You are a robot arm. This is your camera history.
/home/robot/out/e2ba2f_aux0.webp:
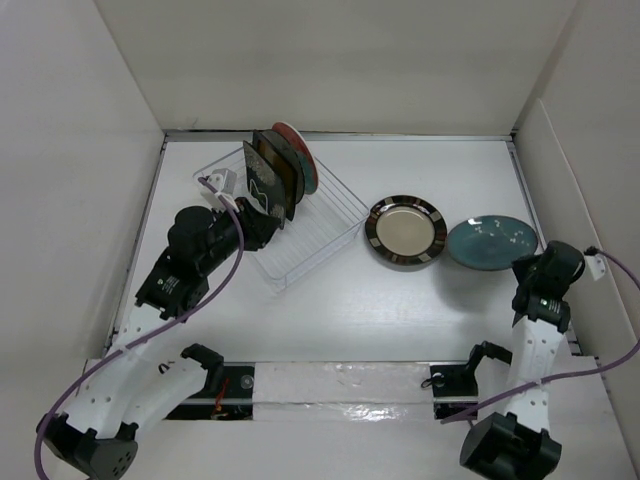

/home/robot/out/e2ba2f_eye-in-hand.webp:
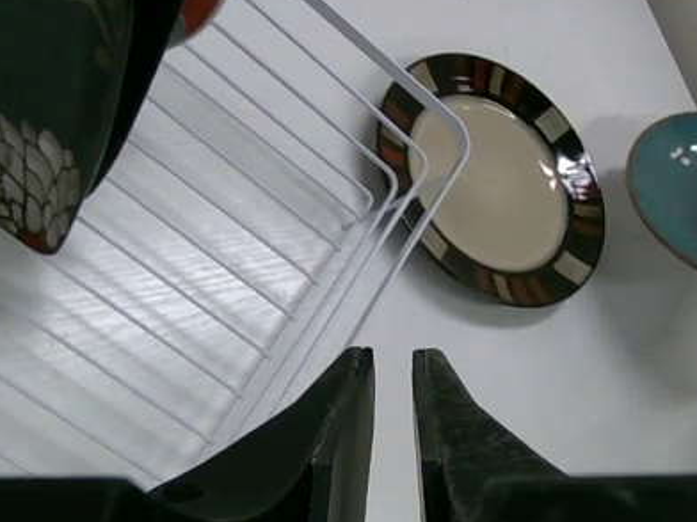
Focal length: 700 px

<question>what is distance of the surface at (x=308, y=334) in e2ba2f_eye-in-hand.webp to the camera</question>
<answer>Roughly 44.9 centimetres from the viewpoint.</answer>
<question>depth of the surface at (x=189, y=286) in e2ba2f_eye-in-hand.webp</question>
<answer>Roughly 42.5 centimetres.</answer>
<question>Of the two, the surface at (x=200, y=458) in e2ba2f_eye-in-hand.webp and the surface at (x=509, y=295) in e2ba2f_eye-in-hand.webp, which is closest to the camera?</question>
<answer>The closer one is the surface at (x=200, y=458) in e2ba2f_eye-in-hand.webp.</answer>
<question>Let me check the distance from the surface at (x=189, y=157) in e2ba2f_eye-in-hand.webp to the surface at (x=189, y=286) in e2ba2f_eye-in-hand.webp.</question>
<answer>Roughly 8.8 centimetres in a straight line.</answer>
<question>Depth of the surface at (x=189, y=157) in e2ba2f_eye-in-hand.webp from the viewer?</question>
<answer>Depth: 45.7 centimetres.</answer>
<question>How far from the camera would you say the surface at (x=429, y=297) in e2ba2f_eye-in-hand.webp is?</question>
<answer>50.3 centimetres from the camera.</answer>
